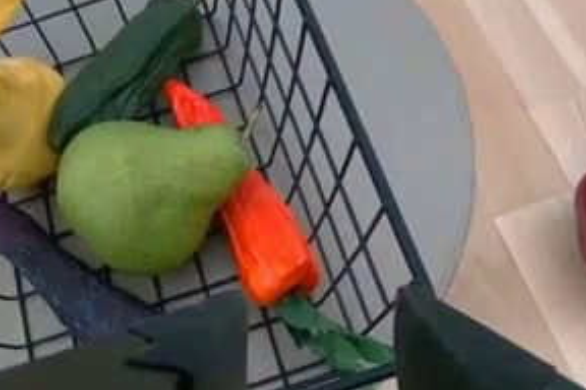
Starting at the orange carrot at (253,228) in the picture, which horizontal direction leads away from the cucumber at (125,66), left or right?
Answer: right
Of the purple eggplant at (57,271) and the orange carrot at (253,228), how many sit further left in the photo than the orange carrot at (253,228): one or none?
Answer: one
If a tape measure were stretched from the lemon at (5,124) to the green pear at (145,193), which way would it unroll in the image, left or right?
Answer: right
If the frame were rotated by one half-turn, where would the green pear at (145,193) sit relative to the lemon at (5,124), left or right?
Answer: left
